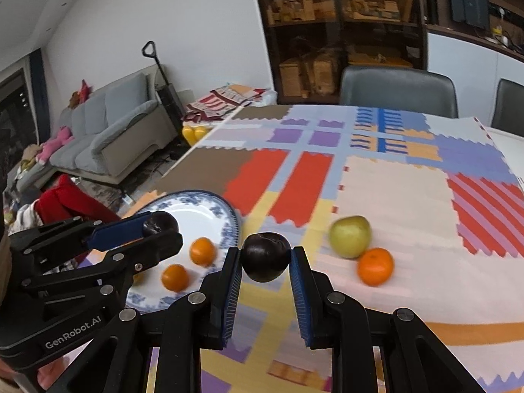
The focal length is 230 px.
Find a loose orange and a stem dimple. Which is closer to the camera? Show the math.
Loose orange: at (375, 265), depth ≈ 20.9 cm
Stem dimple: at (266, 261), depth ≈ 11.3 cm
Comparison: 11.3 < 20.9
Answer: stem dimple
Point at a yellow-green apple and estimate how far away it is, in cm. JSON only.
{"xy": [349, 236], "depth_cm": 23.4}
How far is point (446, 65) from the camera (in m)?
0.706
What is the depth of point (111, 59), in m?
1.918
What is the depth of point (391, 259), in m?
0.209
